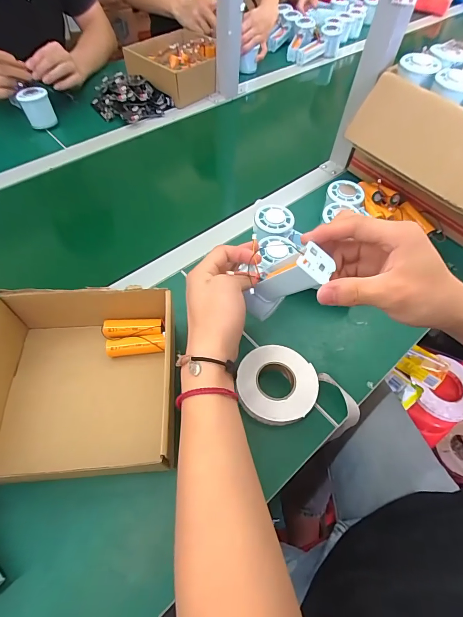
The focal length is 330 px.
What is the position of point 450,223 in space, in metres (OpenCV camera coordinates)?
(0.351, -0.137, 0.535)

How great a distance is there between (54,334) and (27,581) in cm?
25.1

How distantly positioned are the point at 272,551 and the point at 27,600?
0.743 feet

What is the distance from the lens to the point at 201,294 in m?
0.30

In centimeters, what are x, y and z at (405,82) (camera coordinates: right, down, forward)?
(25.5, -33.1, 48.7)

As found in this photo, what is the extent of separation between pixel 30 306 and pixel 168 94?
0.61 m

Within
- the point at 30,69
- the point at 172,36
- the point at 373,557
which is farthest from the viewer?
the point at 172,36

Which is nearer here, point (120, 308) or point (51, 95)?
point (120, 308)

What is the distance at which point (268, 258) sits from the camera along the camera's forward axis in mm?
440

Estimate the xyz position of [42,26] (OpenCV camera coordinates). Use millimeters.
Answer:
(-466, -695, 820)

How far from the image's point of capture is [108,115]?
735 mm

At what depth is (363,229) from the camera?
0.27 metres

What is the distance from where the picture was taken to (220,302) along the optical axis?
297 mm

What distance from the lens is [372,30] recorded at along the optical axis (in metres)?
0.48

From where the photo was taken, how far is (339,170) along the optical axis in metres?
0.65

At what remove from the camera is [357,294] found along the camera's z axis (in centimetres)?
26.5

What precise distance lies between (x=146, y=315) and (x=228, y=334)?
0.17m

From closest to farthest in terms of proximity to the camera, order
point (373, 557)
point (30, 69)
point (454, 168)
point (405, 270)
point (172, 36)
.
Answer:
point (405, 270), point (373, 557), point (454, 168), point (30, 69), point (172, 36)

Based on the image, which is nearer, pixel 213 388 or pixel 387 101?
pixel 213 388

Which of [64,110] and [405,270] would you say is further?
[64,110]

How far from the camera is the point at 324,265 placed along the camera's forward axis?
27.6 centimetres

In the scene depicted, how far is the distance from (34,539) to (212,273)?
30.2 centimetres

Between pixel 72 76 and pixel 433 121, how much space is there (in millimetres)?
709
